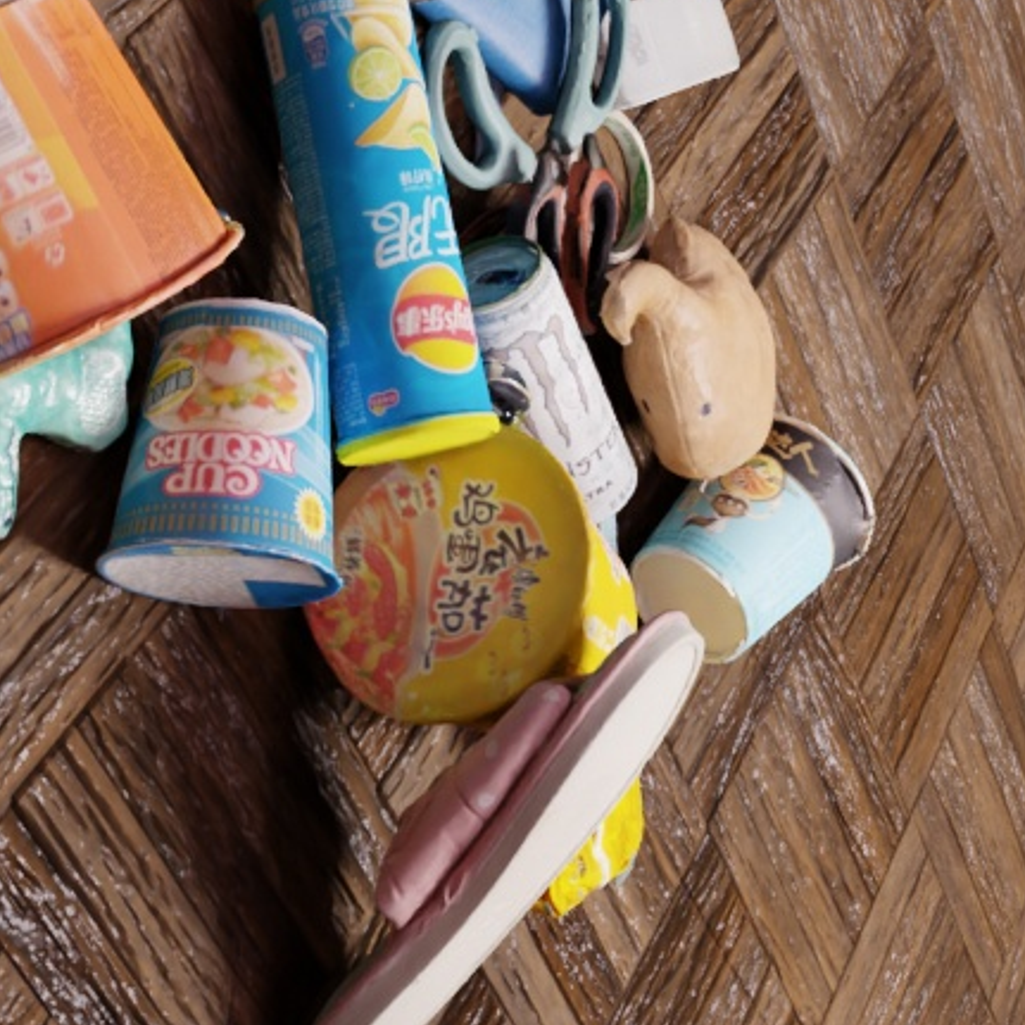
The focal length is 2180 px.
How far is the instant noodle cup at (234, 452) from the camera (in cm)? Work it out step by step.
Edges: (219, 298), (219, 607)
Physical span: about 12.6 cm
Span in pixels = 607 - 298 = 309 px
Distance from the camera = focal length * physical span / span in pixels = 2180 * 12.6 / 309 = 88.9 cm
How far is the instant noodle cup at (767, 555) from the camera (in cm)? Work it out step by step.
Edges: (648, 621), (849, 453)
Physical span: about 14.8 cm
Span in pixels = sqrt((849 - 648)^2 + (621 - 453)^2) = 262 px
Distance from the camera = focal length * physical span / span in pixels = 2180 * 14.8 / 262 = 123.1 cm
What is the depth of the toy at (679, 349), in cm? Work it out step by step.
Edges: (654, 231), (748, 459)
Physical span: about 12.9 cm
Span in pixels = sqrt((748 - 654)^2 + (459 - 231)^2) = 247 px
Distance from the camera = focal length * physical span / span in pixels = 2180 * 12.9 / 247 = 113.9 cm
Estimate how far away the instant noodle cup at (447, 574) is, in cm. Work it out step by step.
Edges: (455, 449), (455, 724)
Physical span: about 12.6 cm
Span in pixels = 724 - 449 = 275 px
Distance from the camera = focal length * physical span / span in pixels = 2180 * 12.6 / 275 = 99.9 cm
